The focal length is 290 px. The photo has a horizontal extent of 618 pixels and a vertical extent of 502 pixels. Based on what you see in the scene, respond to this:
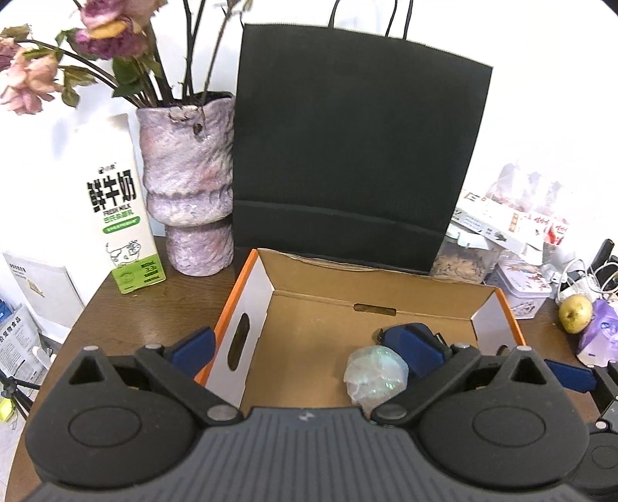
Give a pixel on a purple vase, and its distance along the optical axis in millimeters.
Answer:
(189, 182), 290 millimeters

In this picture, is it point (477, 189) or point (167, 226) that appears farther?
point (477, 189)

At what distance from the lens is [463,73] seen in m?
0.201

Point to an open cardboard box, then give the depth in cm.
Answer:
(317,309), 36.4 cm

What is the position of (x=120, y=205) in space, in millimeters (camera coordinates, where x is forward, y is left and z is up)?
(282, 218, 61)

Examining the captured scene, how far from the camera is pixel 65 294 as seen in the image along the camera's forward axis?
0.635m

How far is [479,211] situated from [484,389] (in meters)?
0.326

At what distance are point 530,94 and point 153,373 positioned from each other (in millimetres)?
517

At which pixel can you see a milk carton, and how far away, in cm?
[124, 209], 28.7 cm

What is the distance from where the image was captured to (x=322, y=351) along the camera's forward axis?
315 millimetres

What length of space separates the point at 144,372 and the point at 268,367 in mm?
230

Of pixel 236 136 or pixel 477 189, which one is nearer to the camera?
pixel 236 136

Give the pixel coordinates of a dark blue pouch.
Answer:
(402, 334)

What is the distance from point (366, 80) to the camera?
230mm

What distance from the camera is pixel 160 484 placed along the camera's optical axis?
0.034 m

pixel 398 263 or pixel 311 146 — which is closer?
pixel 311 146

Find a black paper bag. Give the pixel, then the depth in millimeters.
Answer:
(355, 155), 276 millimeters

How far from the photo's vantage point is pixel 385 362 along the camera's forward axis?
0.246m

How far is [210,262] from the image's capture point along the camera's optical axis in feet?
1.258

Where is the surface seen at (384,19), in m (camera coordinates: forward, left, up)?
(0.263, -0.098, 0.303)

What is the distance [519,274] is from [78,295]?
3.439 ft

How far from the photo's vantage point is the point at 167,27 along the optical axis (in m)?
0.272
